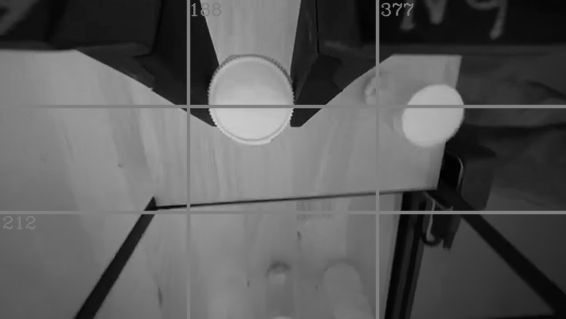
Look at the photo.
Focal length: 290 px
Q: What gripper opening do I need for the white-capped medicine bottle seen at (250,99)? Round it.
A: ~3 centimetres
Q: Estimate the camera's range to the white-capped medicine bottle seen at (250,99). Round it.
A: ~9 centimetres
